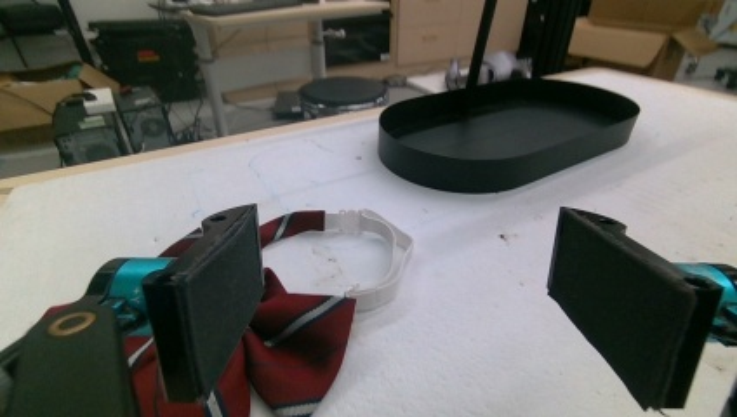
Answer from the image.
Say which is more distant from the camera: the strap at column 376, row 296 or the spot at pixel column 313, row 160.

spot at pixel column 313, row 160

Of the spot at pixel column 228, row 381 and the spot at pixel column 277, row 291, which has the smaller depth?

spot at pixel column 228, row 381

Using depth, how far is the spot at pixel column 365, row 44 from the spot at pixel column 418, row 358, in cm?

287.5

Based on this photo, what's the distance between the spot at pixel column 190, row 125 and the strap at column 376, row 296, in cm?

216.0

